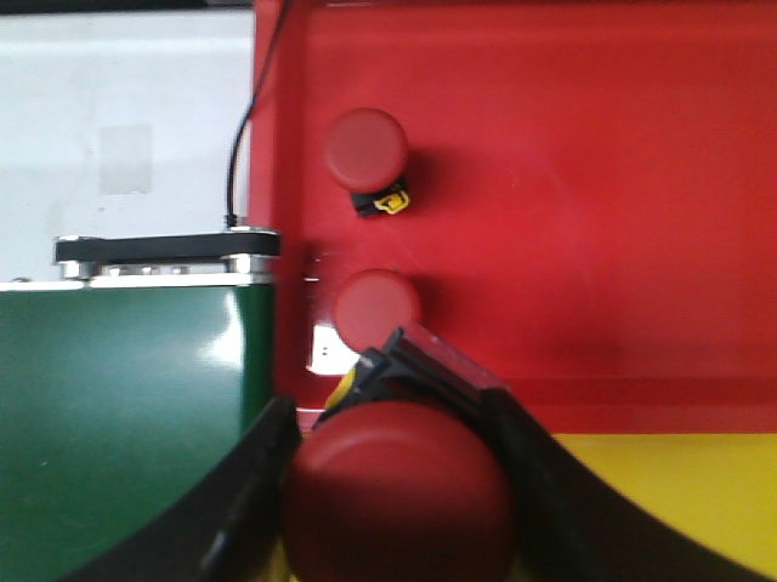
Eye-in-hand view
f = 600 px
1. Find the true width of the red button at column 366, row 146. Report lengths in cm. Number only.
3.7
